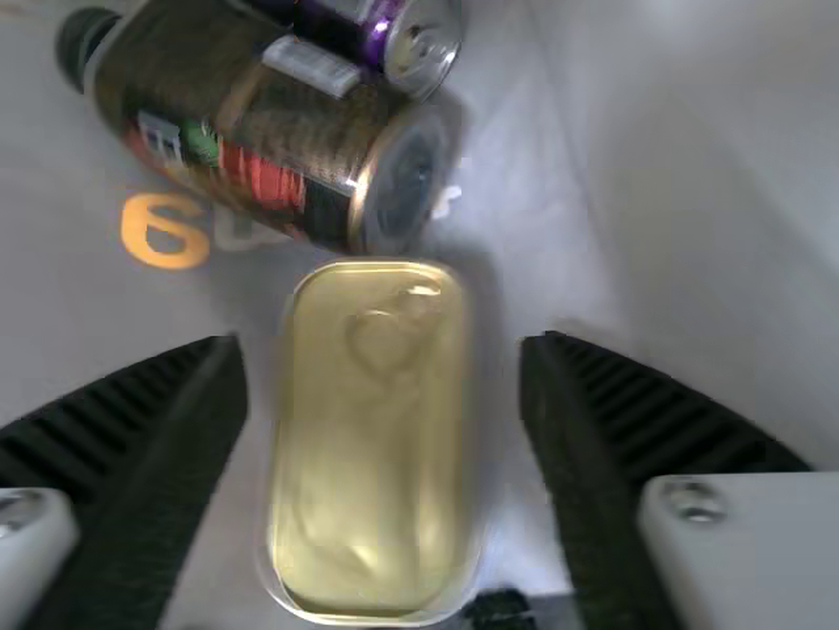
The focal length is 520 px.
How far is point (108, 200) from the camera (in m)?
0.230
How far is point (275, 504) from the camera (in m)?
0.144
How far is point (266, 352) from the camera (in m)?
0.205
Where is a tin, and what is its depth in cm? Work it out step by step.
Location: (374, 544)
Endpoints: (274, 442), (467, 442)
Size in pixels = 467 − 274 = 193 px
Actual size ≈ 5.6 cm
Distance = focal length × actual size ÷ size in pixels = 520 × 5.6 ÷ 193 = 15.1 cm
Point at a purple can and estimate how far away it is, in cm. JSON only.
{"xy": [407, 40], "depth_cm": 20.0}
